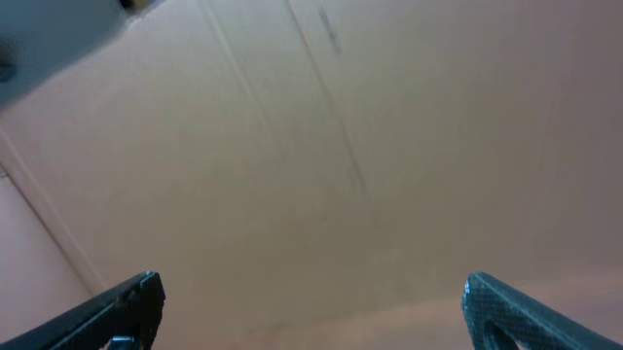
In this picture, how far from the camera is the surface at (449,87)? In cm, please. The camera sees the surface at (449,87) at a depth of 51.7 cm.
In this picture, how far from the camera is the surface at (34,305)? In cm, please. The camera sees the surface at (34,305) at a depth of 83.6 cm.
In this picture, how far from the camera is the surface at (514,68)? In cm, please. The camera sees the surface at (514,68) at a depth of 48.4 cm.
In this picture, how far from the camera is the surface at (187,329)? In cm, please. The camera sees the surface at (187,329) at a depth of 86.9 cm.
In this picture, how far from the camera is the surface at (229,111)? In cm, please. The camera sees the surface at (229,111) at a depth of 63.4 cm.
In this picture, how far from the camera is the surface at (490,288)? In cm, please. The camera sees the surface at (490,288) at a depth of 8.1 cm.
